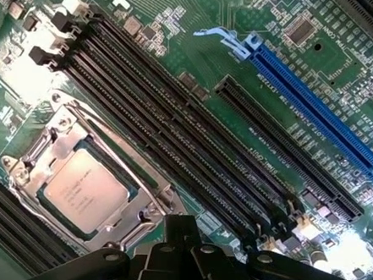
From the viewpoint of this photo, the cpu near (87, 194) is 18.4 cm away.
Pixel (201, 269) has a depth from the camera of 9.9 cm.
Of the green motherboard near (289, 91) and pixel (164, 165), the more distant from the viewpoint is pixel (164, 165).
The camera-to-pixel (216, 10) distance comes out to 15.3 cm.
